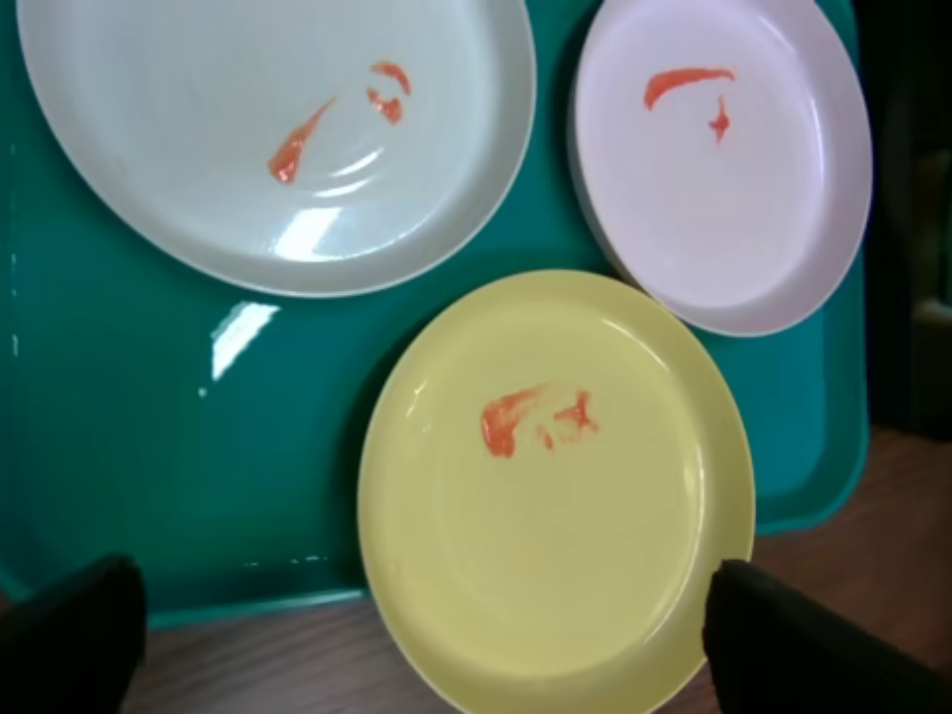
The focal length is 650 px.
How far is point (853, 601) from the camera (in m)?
0.36
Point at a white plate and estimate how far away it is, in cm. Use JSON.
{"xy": [181, 82], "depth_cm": 23.1}
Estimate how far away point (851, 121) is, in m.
0.34
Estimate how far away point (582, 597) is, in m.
0.28
